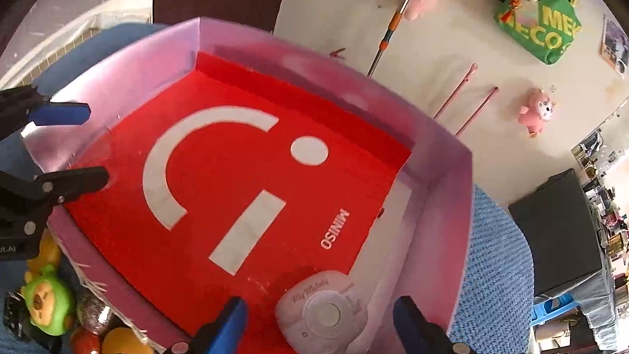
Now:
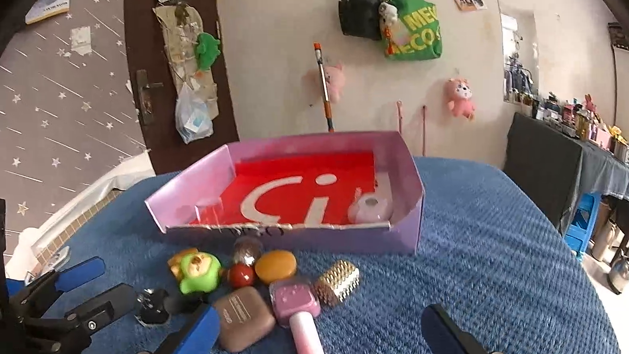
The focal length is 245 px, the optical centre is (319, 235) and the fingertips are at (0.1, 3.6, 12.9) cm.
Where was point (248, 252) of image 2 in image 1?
[96, 313]
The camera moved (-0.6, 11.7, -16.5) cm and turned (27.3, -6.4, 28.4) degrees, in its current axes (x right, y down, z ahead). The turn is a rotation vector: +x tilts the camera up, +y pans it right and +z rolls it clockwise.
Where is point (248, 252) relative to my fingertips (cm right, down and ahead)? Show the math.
Same point in image 1: (96, 313)
Lens distortion: too large to triangulate
Depth by eye ≈ 21.9 cm
Right of the camera ≈ -6.6 cm
Down from the camera ≈ 1.6 cm
From the fingertips = (right, down, depth) - fingertips = (-6.6, 1.6, 21.9) - (0.1, 3.6, 12.9) = (-6.7, -2.0, 9.0) cm
Between the fingers? no
